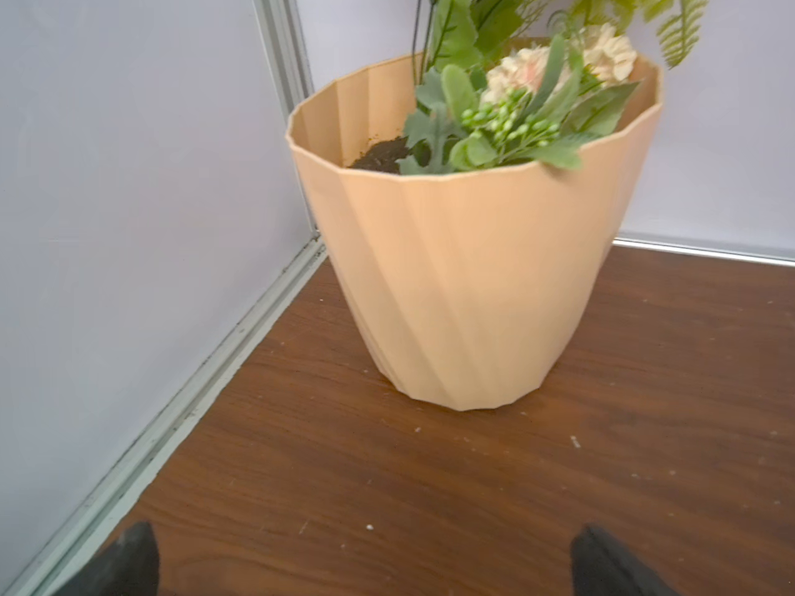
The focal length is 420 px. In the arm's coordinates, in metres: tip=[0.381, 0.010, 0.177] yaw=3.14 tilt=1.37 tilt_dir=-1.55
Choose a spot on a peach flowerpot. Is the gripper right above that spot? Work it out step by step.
Peach flowerpot: at (465, 277)
Going straight down, the gripper lands: below the picture
Gap right in the picture ≈ 0.048 m
Gap up in the picture ≈ 0.117 m
Picture right, in the arm's axes = (cos(yaw), sin(yaw)) = (cos(3.14), sin(3.14)) = (-1.000, 0.002)
Picture up, in the arm's axes = (-sin(yaw), cos(yaw)) = (-0.002, -1.000)
Move = gap right × picture right + gap up × picture up = 0.048 × (-1.000, 0.002) + 0.117 × (-0.002, -1.000) = (-0.048, -0.117) m
New position = tip + move = (0.381, 0.010) + (-0.048, -0.117) = (0.333, -0.107) m
Distance to move = √((-0.048)² + (-0.117)²) = 0.126 m
Lined up (within 0.02 m)? 0.126 ≥ 0.02, so no
